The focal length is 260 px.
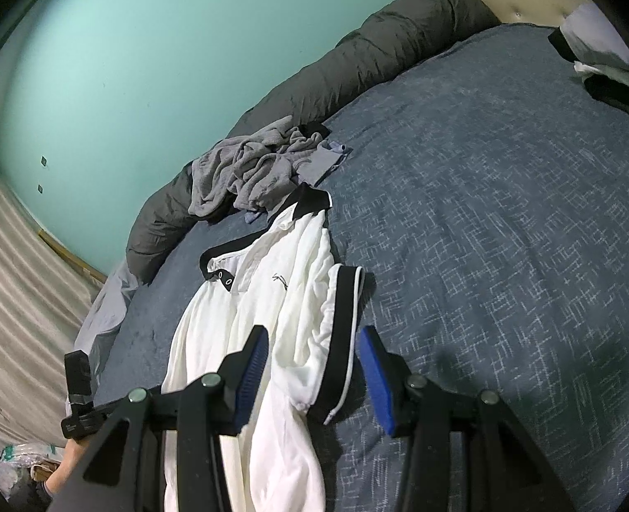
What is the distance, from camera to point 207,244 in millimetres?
651

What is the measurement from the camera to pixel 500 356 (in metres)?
0.117

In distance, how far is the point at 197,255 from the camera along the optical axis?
2.146 feet

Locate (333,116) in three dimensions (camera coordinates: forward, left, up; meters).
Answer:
(0.658, -0.056, 0.406)

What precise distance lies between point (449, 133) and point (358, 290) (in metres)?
0.251

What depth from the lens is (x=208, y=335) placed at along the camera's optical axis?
0.332 metres

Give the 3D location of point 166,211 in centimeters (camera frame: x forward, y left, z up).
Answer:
(86.2, 57.6, 18.0)

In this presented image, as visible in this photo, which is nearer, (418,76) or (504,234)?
(504,234)

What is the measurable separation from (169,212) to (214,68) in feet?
2.179

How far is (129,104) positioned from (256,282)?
127.6 cm

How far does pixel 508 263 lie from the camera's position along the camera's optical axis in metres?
0.146

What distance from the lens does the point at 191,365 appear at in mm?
307

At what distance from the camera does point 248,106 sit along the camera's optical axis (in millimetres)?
952

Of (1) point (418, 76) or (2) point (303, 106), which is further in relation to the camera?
(2) point (303, 106)

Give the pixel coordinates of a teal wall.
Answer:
(128, 66)

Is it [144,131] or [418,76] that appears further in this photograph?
[144,131]

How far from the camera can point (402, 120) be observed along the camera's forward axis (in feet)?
1.276

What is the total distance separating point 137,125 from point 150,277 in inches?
30.68
